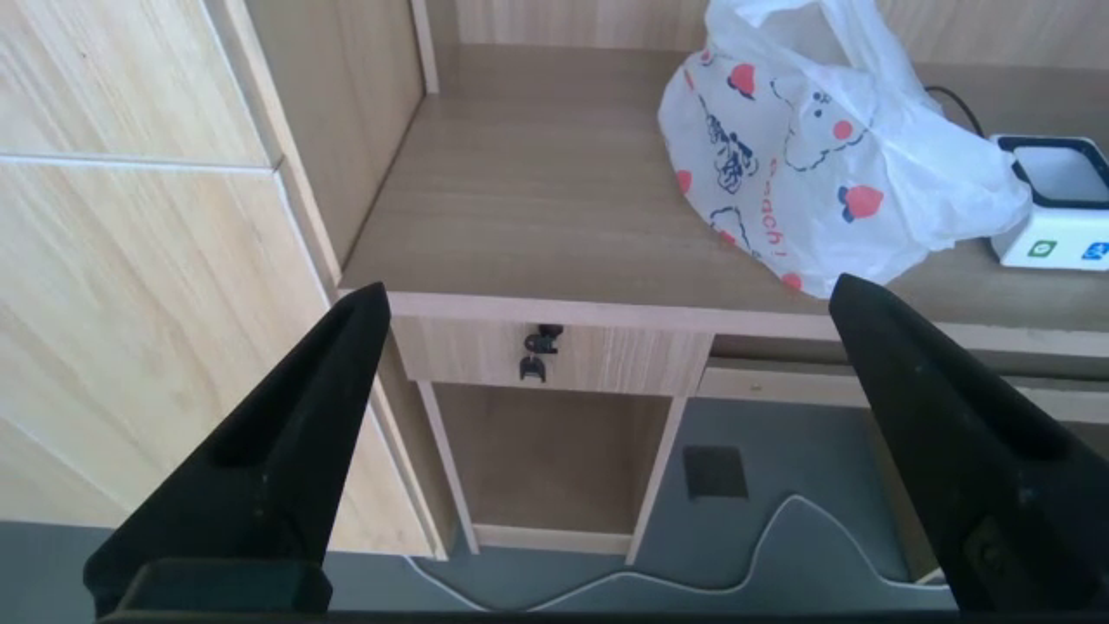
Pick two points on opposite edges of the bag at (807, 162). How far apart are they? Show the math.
Physical span: about 17.0 cm
Endpoints: (724, 236), (912, 69)
Span in pixels = sqrt((912 - 724)^2 + (236 - 69)^2) = 251 px
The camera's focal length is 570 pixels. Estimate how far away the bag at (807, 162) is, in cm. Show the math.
Depth = focal length * physical span / span in pixels = 570 * 17.0 / 251 = 38.6 cm
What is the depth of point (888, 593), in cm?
94.3
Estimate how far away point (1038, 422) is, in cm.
8.4
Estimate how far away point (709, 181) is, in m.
0.48
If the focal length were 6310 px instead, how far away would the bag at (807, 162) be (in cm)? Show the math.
Depth = focal length * physical span / span in pixels = 6310 * 17.0 / 251 = 427.4 cm
